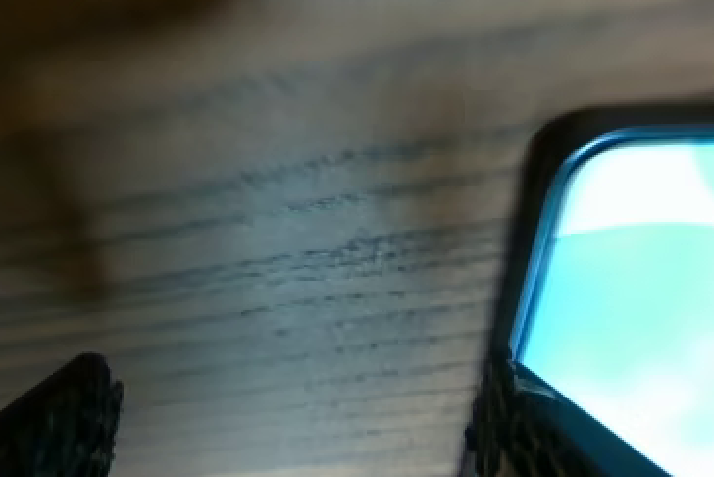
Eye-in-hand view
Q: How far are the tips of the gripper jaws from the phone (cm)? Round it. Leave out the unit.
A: 7
